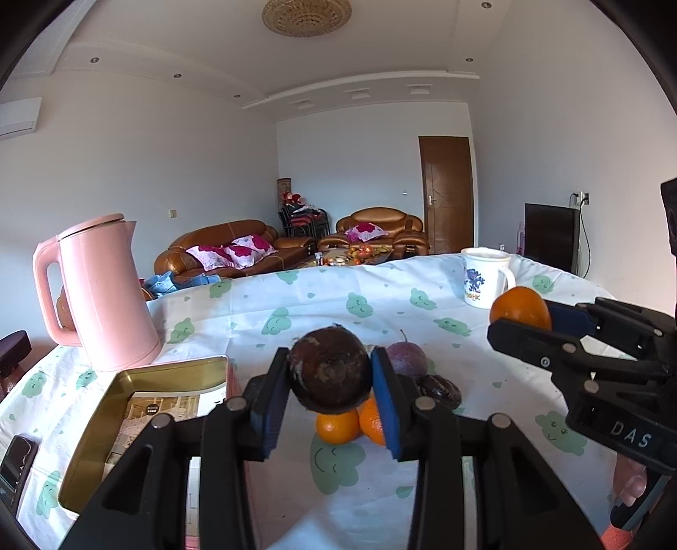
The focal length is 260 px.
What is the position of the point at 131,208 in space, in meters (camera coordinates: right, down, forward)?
(-1.997, -0.812, 1.928)

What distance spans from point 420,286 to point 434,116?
14.466 ft

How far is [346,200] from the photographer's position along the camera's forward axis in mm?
4277

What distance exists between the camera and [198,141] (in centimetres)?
261.8

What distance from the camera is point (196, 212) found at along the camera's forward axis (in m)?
2.783

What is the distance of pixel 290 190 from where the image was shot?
14.855 feet

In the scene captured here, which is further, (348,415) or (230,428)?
(348,415)

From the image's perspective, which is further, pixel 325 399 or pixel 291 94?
pixel 291 94

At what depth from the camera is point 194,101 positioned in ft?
7.736

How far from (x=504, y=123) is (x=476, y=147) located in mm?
1160

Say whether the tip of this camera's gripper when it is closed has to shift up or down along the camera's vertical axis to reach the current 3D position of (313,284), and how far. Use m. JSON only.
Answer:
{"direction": "up", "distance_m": 0.043}

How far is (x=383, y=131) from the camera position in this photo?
12.270 feet

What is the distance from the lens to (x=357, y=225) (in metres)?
3.733

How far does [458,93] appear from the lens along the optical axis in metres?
2.856

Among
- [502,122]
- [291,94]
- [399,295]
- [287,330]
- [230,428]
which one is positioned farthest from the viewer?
[291,94]

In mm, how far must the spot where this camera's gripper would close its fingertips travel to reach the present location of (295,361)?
32

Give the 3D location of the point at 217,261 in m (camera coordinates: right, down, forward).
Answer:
(-1.088, -0.271, 2.304)

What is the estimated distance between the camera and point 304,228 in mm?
4081

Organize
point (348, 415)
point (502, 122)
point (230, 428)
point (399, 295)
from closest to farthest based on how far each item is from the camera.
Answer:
point (230, 428) < point (348, 415) < point (399, 295) < point (502, 122)

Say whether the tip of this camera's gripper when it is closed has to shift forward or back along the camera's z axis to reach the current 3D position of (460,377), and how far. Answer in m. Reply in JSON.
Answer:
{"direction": "forward", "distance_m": 0.120}

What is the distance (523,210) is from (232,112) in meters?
4.192

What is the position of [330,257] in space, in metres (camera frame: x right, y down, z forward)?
(-0.006, -0.289, 2.295)

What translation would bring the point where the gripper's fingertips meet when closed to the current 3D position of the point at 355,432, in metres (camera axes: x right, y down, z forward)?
(0.020, 0.079, 0.054)

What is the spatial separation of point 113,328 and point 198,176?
3.205 meters

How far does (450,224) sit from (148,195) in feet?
14.258

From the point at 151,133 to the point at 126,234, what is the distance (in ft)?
9.392

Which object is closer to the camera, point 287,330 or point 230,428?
point 230,428
